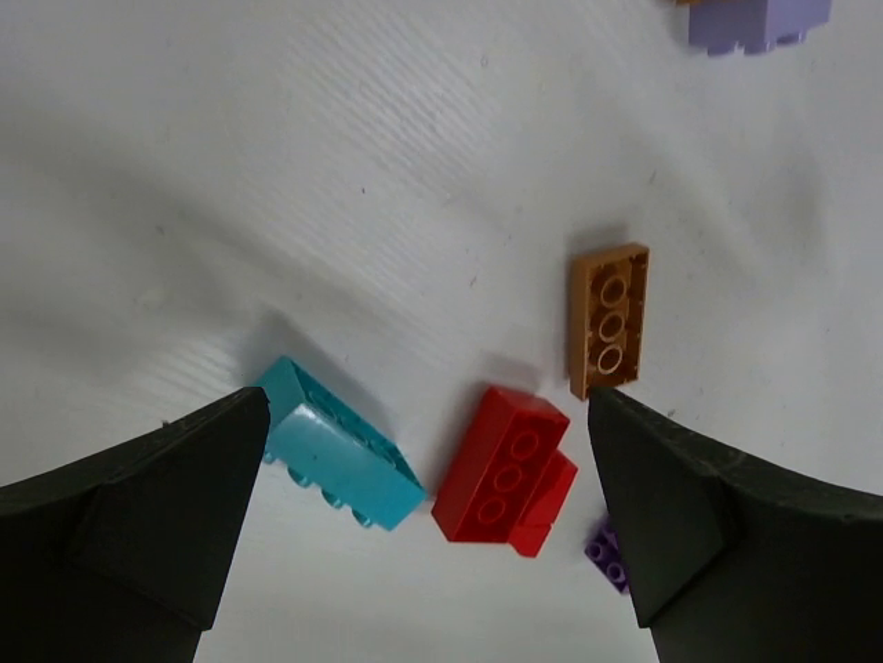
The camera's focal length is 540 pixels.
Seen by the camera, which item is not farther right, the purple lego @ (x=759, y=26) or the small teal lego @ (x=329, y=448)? the small teal lego
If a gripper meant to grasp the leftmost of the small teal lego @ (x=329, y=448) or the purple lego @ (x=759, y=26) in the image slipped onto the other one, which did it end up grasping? the purple lego
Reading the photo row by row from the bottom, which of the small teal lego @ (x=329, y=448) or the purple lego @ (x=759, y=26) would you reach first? the small teal lego
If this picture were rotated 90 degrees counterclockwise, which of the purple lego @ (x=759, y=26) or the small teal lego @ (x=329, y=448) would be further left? the purple lego
